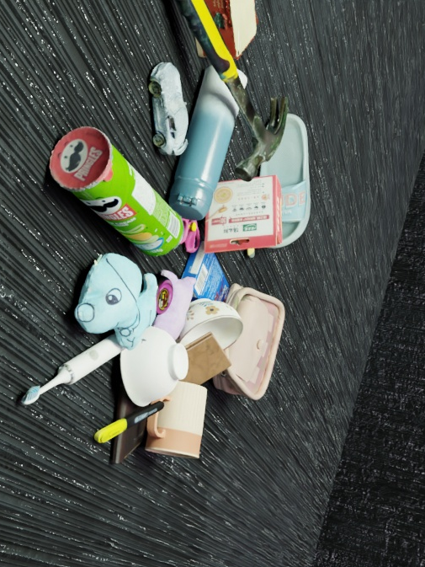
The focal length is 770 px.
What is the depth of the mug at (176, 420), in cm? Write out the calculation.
Opposite edges: (180, 381), (180, 456)
Actual size parallel to the image plane: about 11.3 cm
Size in pixels = 456 - 381 = 75 px
Distance = focal length * actual size / size in pixels = 770 * 11.3 / 75 = 116.0 cm
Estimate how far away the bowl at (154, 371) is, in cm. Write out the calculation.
Opposite edges: (128, 396), (184, 346)
Actual size parallel to the image plane: about 10.5 cm
Size in pixels = sqrt((184 - 128)^2 + (396 - 346)^2) = 75 px
Distance = focal length * actual size / size in pixels = 770 * 10.5 / 75 = 107.8 cm
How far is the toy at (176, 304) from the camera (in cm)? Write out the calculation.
Opposite edges: (186, 277), (173, 339)
Actual size parallel to the image plane: about 9.3 cm
Size in pixels = sqrt((186 - 173)^2 + (339 - 277)^2) = 63 px
Distance = focal length * actual size / size in pixels = 770 * 9.3 / 63 = 113.7 cm
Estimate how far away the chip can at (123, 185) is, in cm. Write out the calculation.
Opposite edges: (61, 138), (173, 249)
Actual size parallel to the image plane: about 18.6 cm
Size in pixels = sqrt((173 - 61)^2 + (249 - 138)^2) = 158 px
Distance = focal length * actual size / size in pixels = 770 * 18.6 / 158 = 90.6 cm
